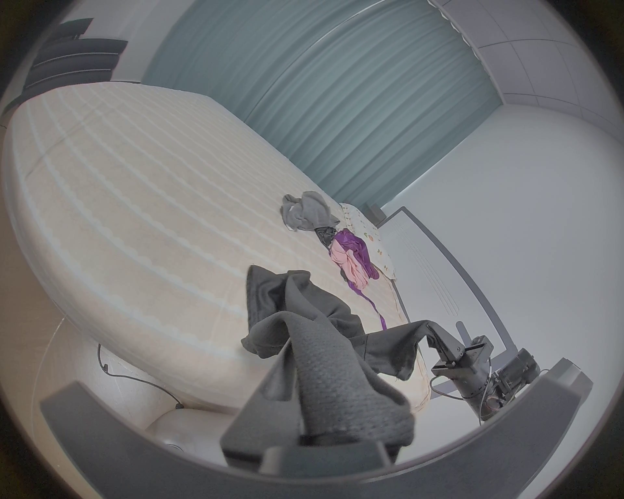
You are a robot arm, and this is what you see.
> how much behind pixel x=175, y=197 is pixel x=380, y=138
approximately 1.11 metres
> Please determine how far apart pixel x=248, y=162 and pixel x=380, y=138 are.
approximately 1.40 metres
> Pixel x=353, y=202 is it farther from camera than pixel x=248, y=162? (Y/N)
Y
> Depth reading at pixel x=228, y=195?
approximately 0.44 metres
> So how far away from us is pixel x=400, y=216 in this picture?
approximately 1.45 metres
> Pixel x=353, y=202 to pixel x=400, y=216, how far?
approximately 0.57 metres
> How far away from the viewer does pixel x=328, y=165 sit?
approximately 1.60 metres
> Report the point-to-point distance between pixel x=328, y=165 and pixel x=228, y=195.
approximately 1.41 metres
